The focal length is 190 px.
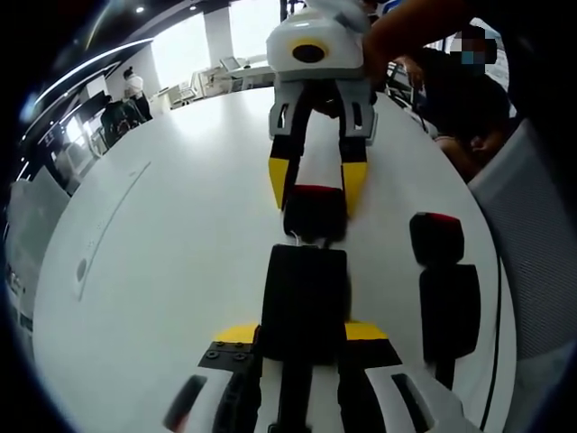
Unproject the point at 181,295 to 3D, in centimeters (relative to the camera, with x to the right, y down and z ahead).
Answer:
(-9.9, 5.5, 13.6)

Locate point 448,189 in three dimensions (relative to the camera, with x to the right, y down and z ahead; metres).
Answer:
(0.208, -0.056, 0.198)

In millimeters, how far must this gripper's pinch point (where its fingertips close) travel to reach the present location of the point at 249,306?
43

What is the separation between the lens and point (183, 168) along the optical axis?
243mm

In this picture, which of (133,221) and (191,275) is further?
(133,221)

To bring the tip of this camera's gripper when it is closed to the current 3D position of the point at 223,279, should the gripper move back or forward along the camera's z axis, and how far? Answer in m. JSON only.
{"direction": "forward", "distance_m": 0.029}

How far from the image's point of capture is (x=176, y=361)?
10.2 cm

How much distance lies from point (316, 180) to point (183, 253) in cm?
15.9

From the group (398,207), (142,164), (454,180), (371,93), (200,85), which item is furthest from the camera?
(200,85)

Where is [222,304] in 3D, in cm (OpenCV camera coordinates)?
(-5.8, 5.7, 13.3)

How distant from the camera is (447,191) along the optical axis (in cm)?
19.6

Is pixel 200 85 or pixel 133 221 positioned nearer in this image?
pixel 133 221

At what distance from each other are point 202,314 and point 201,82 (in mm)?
4648

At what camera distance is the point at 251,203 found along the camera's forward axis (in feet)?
0.625

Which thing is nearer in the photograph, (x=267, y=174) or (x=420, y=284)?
(x=420, y=284)

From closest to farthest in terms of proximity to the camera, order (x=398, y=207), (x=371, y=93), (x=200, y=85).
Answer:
1. (x=371, y=93)
2. (x=398, y=207)
3. (x=200, y=85)

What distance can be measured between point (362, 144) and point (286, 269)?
0.118 m

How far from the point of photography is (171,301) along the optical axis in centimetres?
13.2

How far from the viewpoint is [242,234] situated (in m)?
0.169

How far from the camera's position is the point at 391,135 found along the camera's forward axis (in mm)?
274

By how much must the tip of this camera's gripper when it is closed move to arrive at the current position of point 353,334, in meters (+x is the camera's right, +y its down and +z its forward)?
(0.026, -0.005, -0.030)

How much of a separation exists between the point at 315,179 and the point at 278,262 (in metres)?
0.123

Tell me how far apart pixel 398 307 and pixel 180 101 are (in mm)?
4608

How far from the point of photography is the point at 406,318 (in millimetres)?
119

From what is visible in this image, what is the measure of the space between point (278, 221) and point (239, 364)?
13.1 centimetres

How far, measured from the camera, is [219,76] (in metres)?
2.808

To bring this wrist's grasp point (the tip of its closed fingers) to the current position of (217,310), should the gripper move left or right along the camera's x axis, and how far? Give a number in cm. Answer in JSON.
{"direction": "left", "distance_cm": 6.5}
